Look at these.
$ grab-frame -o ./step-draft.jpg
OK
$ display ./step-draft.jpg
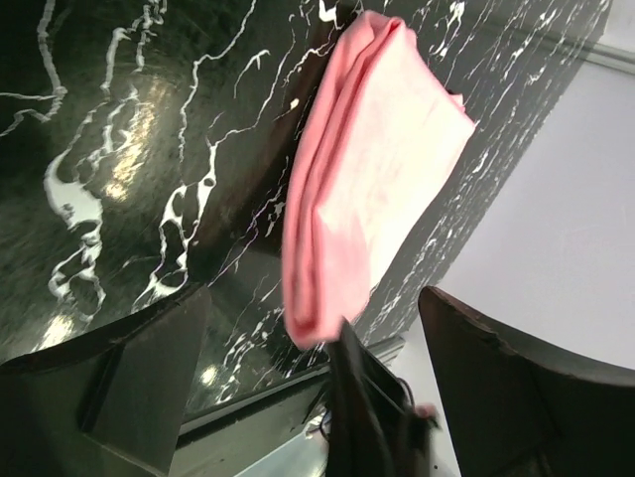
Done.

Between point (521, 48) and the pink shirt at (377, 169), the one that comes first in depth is the pink shirt at (377, 169).
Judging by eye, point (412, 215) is 0.392 m from the camera.
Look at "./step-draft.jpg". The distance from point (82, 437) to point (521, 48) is 0.528 m.
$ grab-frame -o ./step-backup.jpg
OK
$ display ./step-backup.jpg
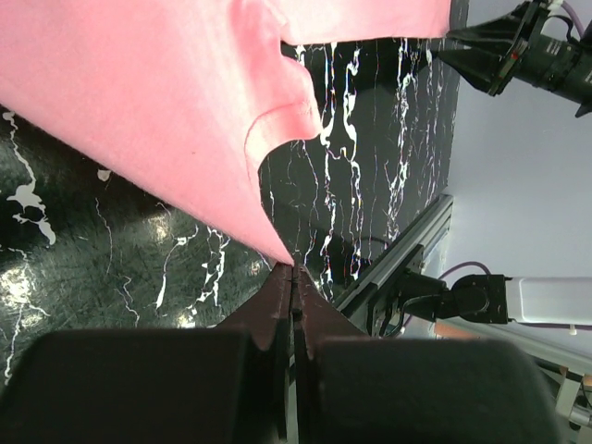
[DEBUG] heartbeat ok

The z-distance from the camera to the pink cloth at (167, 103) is 0.164 m.
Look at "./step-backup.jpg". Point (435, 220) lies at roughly 0.659 m from the camera.
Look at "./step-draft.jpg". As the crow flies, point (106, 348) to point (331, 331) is 0.193 m.
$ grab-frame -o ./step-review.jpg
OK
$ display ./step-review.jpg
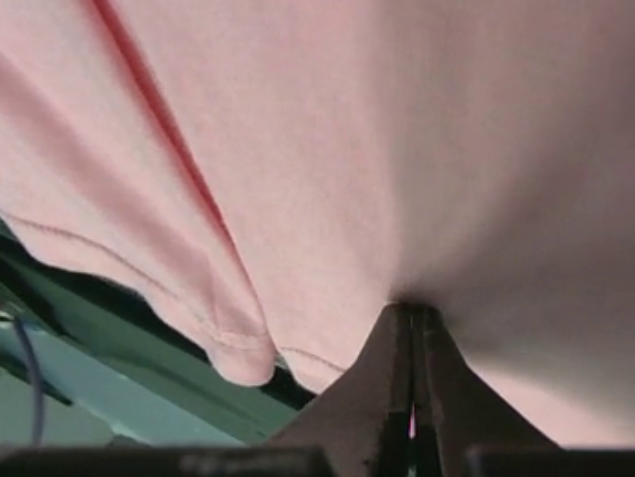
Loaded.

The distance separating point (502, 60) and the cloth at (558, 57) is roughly 0.008 m.
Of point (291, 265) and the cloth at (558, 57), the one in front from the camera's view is the cloth at (558, 57).
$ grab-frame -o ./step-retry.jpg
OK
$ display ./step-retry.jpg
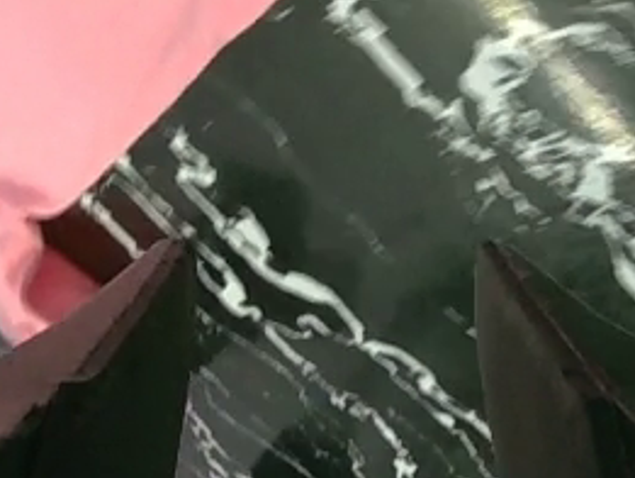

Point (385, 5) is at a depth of 0.223 m.
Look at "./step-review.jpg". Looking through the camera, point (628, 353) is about 0.119 m away.
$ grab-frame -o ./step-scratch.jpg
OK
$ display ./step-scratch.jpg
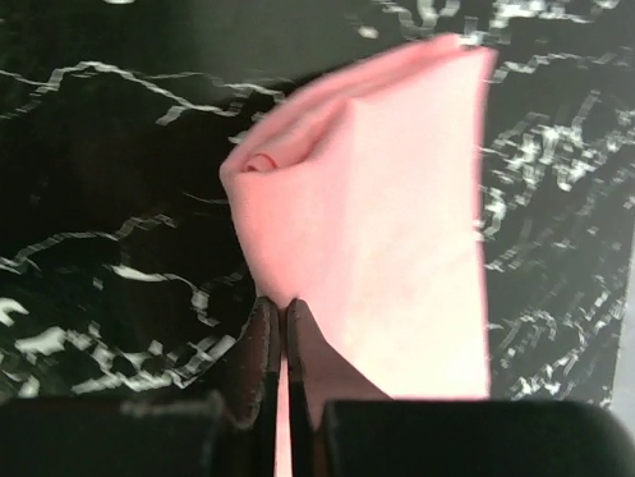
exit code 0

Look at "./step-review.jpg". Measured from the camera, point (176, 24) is 0.122 m away.
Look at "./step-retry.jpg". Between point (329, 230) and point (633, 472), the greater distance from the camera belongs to point (329, 230).
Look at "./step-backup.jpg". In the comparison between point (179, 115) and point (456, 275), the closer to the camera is point (179, 115).
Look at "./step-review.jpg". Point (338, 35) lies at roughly 0.100 m from the camera.
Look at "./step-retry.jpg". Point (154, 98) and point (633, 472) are 0.251 m apart.
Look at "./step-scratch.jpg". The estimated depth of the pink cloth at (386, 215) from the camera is 0.245 m.
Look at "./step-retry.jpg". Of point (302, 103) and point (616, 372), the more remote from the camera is point (302, 103).
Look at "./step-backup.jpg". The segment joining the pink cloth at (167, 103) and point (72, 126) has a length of 0.042 m.
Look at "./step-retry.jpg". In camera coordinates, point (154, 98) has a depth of 0.304 m.
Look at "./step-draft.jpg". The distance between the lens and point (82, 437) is 0.071 m.
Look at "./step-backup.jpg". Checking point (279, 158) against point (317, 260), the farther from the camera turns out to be point (317, 260).
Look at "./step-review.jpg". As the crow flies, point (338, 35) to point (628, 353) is 0.073 m.
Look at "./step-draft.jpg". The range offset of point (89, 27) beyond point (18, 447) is 0.067 m.
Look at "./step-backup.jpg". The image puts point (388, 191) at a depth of 0.446 m.
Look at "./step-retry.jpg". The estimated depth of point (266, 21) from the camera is 0.250 m.
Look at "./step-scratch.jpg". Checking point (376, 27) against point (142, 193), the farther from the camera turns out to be point (376, 27).
